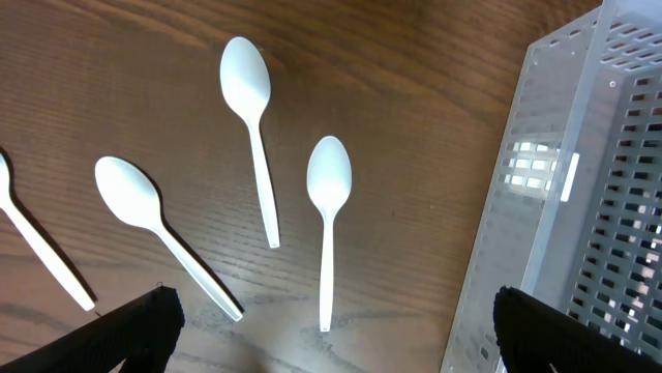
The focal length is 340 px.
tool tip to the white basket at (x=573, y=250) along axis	18.8 centimeters
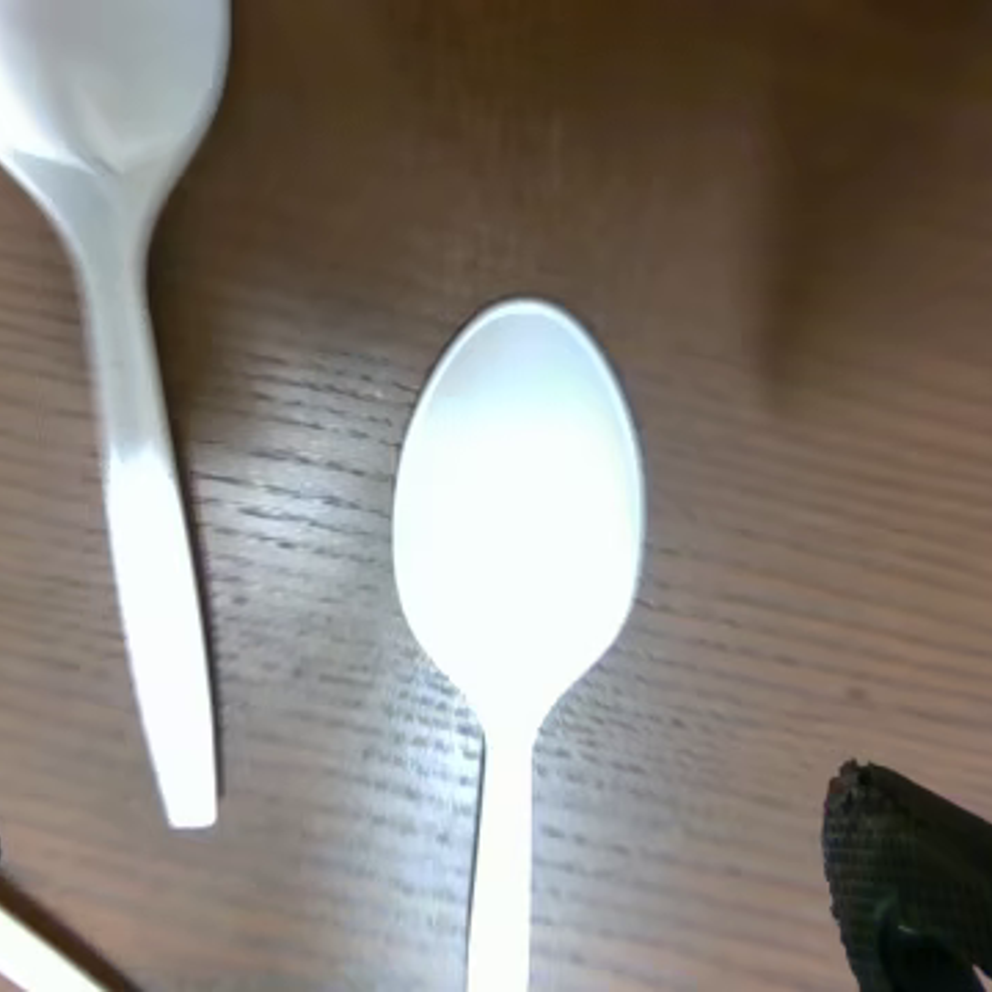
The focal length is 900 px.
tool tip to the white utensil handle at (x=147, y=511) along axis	5.3 centimeters
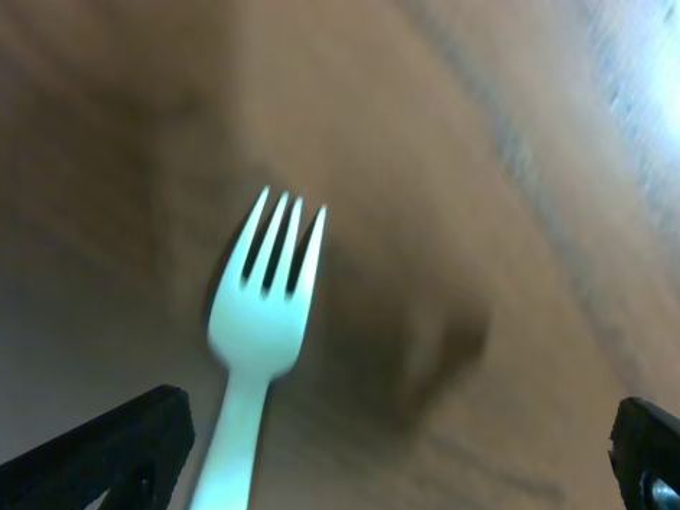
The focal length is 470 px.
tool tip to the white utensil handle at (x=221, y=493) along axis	4.6 centimeters
